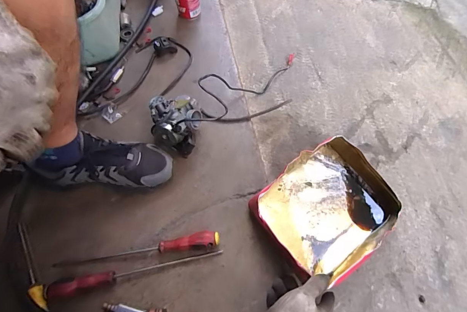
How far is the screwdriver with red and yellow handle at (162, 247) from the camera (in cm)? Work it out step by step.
Edge pixels: (53, 264), (218, 245)
Actual span across the line of sight ≈ 31.7 cm
Apparent span = sqrt((218 - 53)^2 + (264 - 245)^2) = 166 px
Focal length ≈ 280 px
Depth = focal length * actual span / apparent span = 280 * 31.7 / 166 = 53.5 cm
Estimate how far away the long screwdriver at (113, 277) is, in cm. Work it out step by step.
Edge pixels: (45, 292), (219, 255)
Actual span across the line of sight ≈ 32.8 cm
Apparent span = sqrt((219 - 45)^2 + (292 - 255)^2) = 178 px
Depth = focal length * actual span / apparent span = 280 * 32.8 / 178 = 51.6 cm
